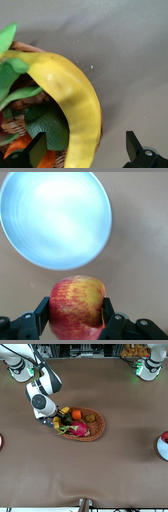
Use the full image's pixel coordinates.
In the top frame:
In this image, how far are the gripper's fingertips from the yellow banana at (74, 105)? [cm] roughly 6.1 cm
